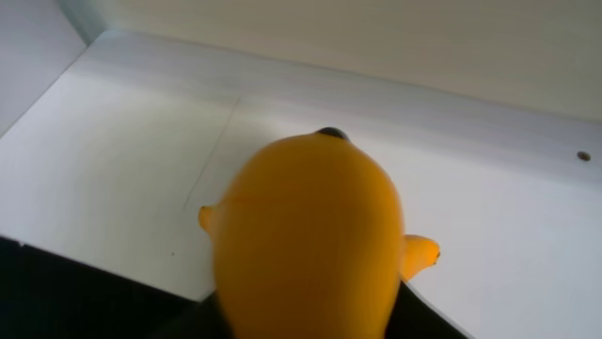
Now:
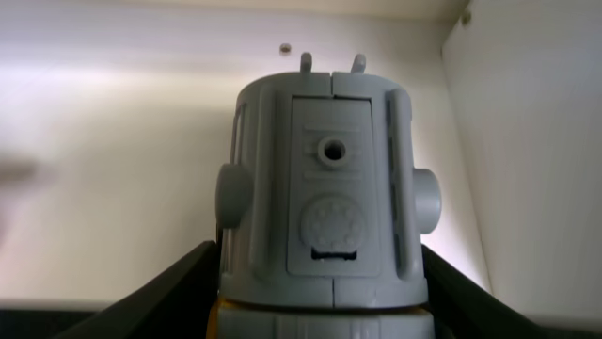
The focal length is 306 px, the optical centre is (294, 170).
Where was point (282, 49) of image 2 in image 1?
[581, 157]
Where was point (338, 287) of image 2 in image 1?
out of view
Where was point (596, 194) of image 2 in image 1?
out of view
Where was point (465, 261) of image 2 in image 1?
out of view
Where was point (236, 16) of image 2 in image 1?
[525, 115]
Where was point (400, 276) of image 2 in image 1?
moved
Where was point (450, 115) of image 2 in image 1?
out of view
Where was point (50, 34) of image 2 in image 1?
[358, 109]
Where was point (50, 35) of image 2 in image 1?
[359, 110]
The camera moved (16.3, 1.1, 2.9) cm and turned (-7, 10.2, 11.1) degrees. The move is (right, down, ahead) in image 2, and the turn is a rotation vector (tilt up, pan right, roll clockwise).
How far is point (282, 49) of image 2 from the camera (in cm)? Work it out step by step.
Match in image 1: (581, 157)
Lens distortion: small
With the camera's turn undone = (581, 157) rotated by (7, -10.2, -11.1) degrees = (487, 79)
Parallax in x = 487 - 282 = 205 px
Pixels from centre = 487 - 294 = 193 px
Depth = (focal length * move right - pixels from centre * move ahead) / parallax = (306 * 16.3 - 193 * 2.9) / 205 = (4987.8 - 559.7) / 205 = 4428.1 / 205 = 21.6 cm
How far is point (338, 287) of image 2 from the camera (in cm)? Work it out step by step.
Match in image 1: out of view, so can't triangulate
Depth by eye: about 5.8 cm
